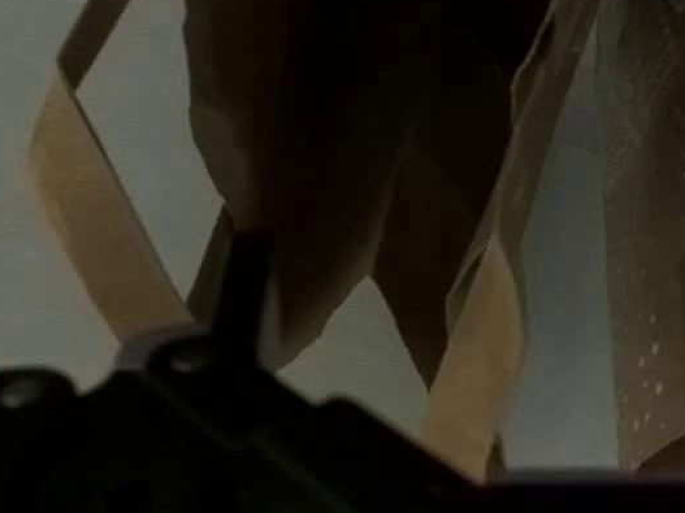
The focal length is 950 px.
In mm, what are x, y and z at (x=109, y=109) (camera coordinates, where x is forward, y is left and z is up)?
(669, 164, 104)

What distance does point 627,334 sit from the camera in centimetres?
47.8

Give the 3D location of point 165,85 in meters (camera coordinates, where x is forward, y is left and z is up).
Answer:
(0.689, 0.129, 0.125)

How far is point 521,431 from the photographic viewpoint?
0.628m

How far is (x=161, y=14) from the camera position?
28.20 inches

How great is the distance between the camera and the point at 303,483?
0.296 ft

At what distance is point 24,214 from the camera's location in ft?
2.025

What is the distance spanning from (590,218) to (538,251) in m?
0.049

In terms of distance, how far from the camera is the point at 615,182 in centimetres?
51.8

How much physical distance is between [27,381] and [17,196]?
54.5cm

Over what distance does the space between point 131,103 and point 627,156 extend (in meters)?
0.351

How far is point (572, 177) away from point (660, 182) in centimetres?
26.2

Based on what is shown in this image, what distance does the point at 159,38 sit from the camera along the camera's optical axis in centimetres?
70.6

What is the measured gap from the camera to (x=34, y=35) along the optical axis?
0.680m

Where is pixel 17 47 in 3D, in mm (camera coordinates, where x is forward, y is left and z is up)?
(672, 230, 149)

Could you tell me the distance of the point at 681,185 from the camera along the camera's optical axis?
0.431 meters
